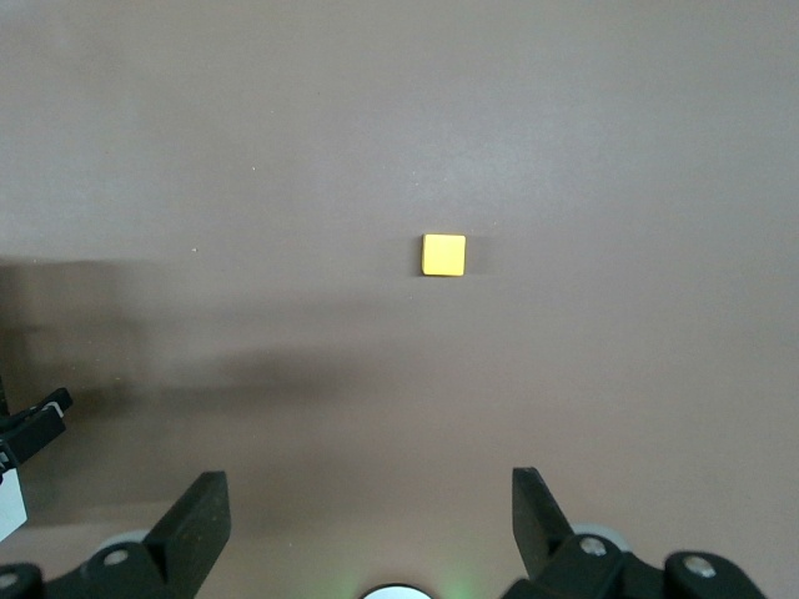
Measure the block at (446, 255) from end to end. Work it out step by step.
Actual span ≈ 5.4 cm
Edge pixels: (422, 255), (465, 255)
Span in pixels = 465 - 422 = 43 px
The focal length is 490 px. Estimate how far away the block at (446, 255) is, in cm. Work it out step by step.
Distance from the camera = focal length × actual span / span in pixels = 490 × 5.4 / 43 = 61.5 cm
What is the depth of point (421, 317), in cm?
66.7
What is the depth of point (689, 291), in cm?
65.9
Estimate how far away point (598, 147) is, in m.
0.63
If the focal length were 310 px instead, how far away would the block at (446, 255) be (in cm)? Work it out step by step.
Distance from the camera = focal length × actual span / span in pixels = 310 × 5.4 / 43 = 38.9 cm
